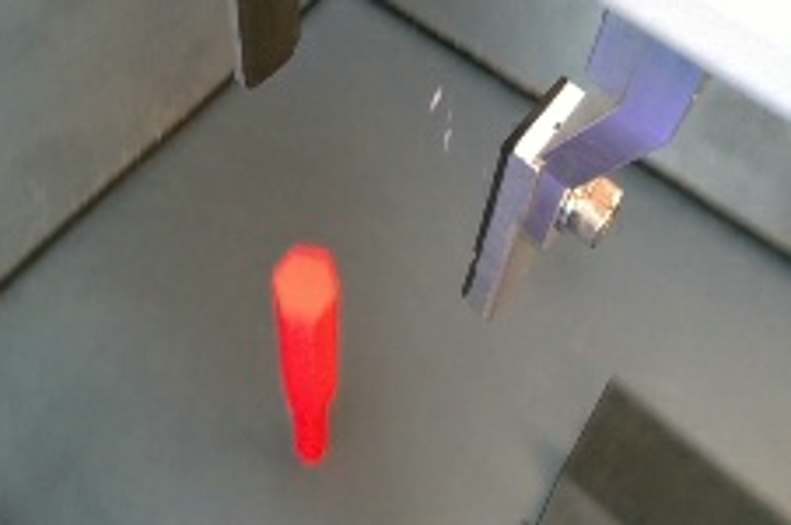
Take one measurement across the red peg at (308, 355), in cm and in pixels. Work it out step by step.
True size ≈ 2.1 cm
Opposite edges: (281, 355), (337, 355)
Size in pixels = 337 - 281 = 56 px
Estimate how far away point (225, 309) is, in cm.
29.7
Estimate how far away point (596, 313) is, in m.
0.298
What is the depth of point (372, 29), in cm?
41.1
